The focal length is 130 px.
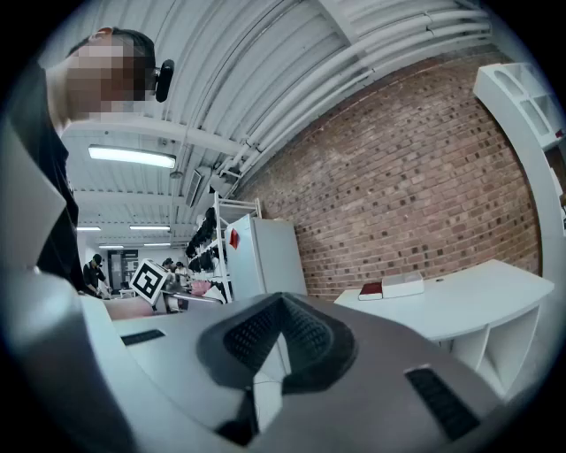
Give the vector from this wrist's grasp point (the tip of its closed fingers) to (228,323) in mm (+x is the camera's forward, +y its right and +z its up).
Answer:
(-47, -23, 1)

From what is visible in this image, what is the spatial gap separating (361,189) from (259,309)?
3.891 ft

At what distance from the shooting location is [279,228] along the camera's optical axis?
1226mm

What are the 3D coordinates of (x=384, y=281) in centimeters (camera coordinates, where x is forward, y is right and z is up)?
(74.6, 67.9, -37.8)

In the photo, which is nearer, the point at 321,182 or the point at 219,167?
the point at 321,182

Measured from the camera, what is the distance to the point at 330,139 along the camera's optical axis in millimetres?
1186

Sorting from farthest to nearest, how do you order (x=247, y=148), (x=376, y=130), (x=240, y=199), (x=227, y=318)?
1. (x=240, y=199)
2. (x=247, y=148)
3. (x=376, y=130)
4. (x=227, y=318)

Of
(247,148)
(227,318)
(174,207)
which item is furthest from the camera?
(174,207)

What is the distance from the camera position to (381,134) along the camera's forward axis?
0.849m

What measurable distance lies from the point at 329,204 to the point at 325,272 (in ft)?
2.121

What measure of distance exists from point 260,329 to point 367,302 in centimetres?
94.2

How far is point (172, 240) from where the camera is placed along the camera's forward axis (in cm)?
358.0

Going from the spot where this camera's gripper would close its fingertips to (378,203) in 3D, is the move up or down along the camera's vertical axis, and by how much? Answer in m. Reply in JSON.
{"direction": "up", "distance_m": 0.234}

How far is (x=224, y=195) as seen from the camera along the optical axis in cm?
245.5

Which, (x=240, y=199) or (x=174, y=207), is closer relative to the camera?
(x=240, y=199)

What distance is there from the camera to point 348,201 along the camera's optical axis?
1074 mm

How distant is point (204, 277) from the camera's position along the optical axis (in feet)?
5.937

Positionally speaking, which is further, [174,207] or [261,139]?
[174,207]

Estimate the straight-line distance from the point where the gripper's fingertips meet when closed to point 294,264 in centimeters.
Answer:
118.1

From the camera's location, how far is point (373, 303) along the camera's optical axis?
2.167 feet

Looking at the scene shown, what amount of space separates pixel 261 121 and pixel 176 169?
4.734 feet

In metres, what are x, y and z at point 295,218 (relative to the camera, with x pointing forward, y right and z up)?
(1.467, 0.126, 0.080)

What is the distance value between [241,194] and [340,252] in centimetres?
193.4

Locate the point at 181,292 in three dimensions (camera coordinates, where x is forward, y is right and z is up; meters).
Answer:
(0.229, -0.222, -0.143)

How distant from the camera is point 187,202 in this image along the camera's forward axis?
2477mm

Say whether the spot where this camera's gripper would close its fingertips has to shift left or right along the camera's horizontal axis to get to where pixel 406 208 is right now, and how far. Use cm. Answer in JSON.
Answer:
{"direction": "right", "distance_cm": 89.0}

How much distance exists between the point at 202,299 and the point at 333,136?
1554 millimetres
